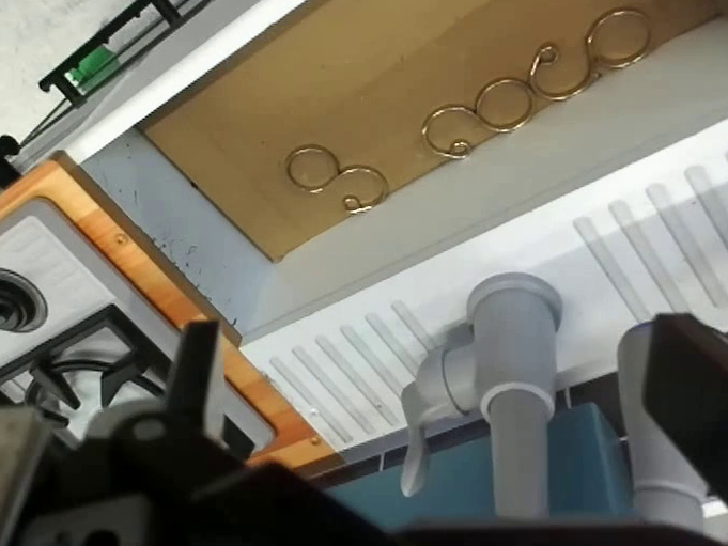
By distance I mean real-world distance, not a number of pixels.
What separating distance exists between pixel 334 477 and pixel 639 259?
22.7 centimetres

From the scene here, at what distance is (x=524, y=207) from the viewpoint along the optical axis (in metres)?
0.419

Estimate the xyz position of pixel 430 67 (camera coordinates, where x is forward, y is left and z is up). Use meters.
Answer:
(0.471, -0.039, 0.123)

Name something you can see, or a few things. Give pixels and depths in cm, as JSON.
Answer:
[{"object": "sink basin", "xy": [375, 89], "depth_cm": 48.3}]

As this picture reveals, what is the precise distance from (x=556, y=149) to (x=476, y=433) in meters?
0.163

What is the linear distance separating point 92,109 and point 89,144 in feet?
0.252

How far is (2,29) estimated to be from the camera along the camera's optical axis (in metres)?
1.004

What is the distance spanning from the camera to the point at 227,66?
0.477m

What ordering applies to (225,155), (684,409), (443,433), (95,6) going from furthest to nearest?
(95,6), (225,155), (443,433), (684,409)

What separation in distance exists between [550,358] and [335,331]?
0.441ft

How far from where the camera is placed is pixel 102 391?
0.488 m

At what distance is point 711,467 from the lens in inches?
5.62

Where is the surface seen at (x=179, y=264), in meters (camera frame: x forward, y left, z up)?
(0.487, 0.117, 0.005)

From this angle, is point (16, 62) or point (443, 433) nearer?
point (443, 433)

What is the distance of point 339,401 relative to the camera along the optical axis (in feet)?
1.689

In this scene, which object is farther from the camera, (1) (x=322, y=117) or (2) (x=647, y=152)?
(1) (x=322, y=117)

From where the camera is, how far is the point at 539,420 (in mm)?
372

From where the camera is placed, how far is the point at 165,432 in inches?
4.40
